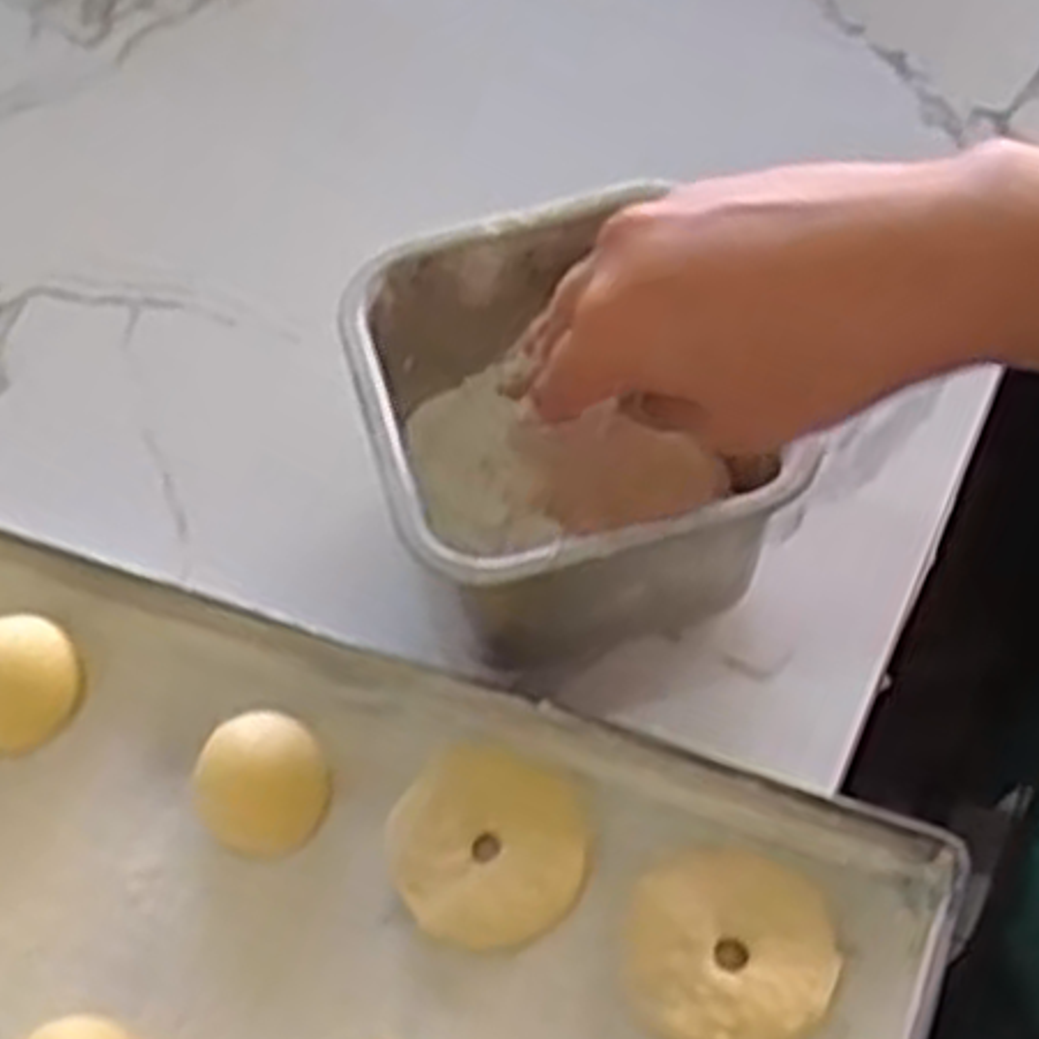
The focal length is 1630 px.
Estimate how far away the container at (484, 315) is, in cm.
48.8
